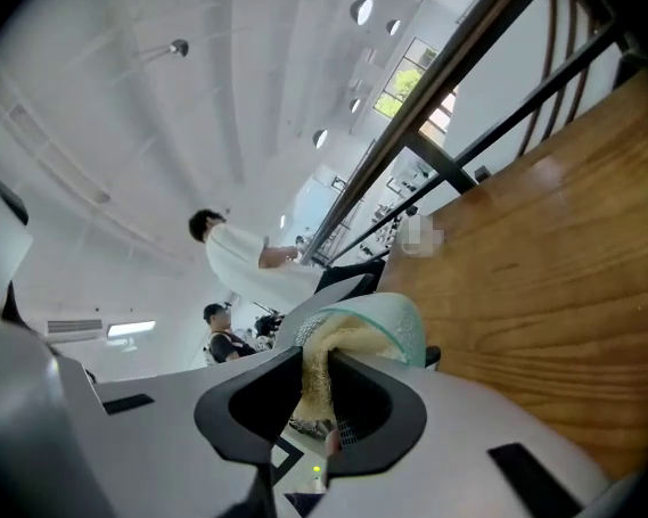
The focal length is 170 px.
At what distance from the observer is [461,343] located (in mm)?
236

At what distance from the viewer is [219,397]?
46mm

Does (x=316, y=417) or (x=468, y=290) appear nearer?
(x=316, y=417)

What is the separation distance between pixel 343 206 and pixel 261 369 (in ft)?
2.617

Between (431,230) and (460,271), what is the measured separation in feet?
0.433

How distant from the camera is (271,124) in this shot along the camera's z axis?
130.03 inches

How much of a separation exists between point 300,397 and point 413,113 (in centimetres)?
58.3

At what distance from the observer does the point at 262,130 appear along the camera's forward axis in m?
3.236

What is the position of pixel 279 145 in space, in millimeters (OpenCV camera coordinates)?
(-1153, -3029, 4015)

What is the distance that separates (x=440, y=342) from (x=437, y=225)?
0.344 m

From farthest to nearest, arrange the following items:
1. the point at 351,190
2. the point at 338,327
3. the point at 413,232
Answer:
1. the point at 351,190
2. the point at 413,232
3. the point at 338,327

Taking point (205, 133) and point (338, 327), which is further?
point (205, 133)

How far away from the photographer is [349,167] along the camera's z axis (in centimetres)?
495.9

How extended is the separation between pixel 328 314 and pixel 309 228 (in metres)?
5.003

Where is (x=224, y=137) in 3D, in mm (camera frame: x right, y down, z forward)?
(-1852, -2327, 2588)

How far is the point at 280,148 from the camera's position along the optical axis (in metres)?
4.032

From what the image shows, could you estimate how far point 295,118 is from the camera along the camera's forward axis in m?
3.711

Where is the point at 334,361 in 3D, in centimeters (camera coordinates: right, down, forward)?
(0.6, 5.8, 8.8)

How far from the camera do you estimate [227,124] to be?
7.958 ft

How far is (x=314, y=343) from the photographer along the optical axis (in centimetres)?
9.9

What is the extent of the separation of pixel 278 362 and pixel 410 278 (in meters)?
0.486

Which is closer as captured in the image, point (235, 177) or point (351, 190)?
point (351, 190)

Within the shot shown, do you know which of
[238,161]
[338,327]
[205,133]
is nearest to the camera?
[338,327]
